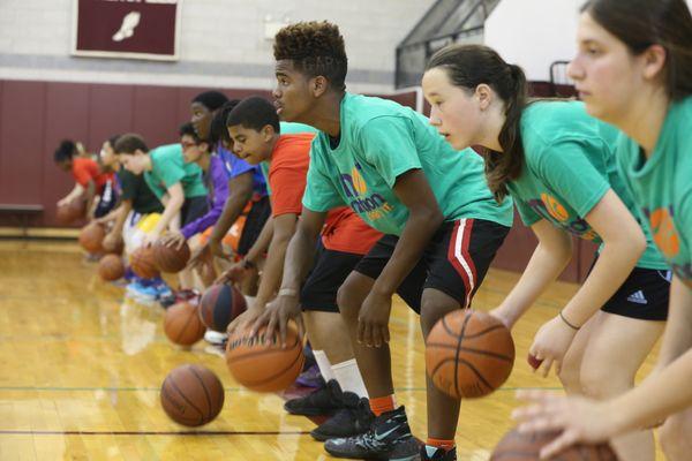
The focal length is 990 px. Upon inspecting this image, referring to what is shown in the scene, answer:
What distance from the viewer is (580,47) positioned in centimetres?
207

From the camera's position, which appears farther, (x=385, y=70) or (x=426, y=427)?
(x=385, y=70)

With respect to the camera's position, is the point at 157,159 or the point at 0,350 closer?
the point at 0,350

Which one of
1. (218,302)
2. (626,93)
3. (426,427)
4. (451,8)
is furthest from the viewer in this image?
(451,8)

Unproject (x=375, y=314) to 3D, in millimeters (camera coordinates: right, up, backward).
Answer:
(103, -294, -3477)

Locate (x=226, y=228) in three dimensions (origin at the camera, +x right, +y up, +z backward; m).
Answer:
(-0.76, 0.01, -6.29)

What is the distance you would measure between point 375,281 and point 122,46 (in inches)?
532

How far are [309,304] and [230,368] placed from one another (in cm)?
99

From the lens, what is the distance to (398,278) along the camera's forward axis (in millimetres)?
3492

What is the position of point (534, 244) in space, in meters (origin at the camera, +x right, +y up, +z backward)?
(2.50, -0.19, -13.10)

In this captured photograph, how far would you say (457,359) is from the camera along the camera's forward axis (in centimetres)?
295

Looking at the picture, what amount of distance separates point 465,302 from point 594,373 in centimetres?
85

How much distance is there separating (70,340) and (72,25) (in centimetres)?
1019

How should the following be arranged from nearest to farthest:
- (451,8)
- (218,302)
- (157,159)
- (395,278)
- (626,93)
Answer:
(626,93), (395,278), (218,302), (157,159), (451,8)

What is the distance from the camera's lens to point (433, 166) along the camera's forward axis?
389 cm

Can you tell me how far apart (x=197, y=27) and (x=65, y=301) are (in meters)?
8.22

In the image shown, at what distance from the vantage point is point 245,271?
607 centimetres

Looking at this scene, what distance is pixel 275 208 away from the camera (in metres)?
4.71

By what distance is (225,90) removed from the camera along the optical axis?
16.5 metres

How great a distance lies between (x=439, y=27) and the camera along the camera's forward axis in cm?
1548

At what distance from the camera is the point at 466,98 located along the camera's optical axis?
3.11 m

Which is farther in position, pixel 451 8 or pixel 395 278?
pixel 451 8
